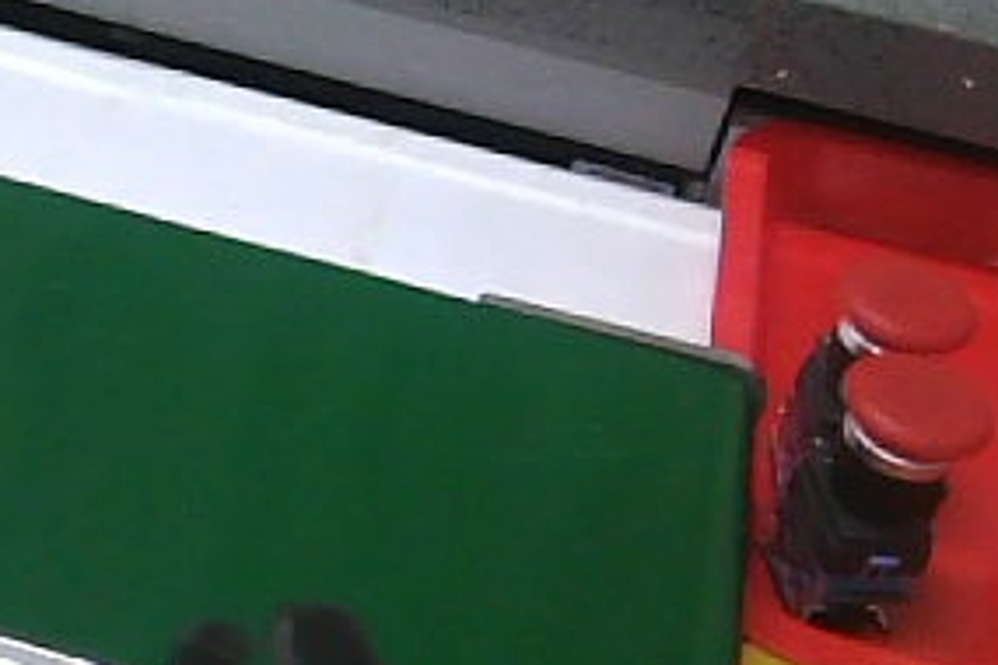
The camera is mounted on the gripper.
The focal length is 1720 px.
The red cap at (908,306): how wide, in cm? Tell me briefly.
roughly 3.6 cm
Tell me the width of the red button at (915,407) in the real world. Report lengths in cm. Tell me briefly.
3.5 cm
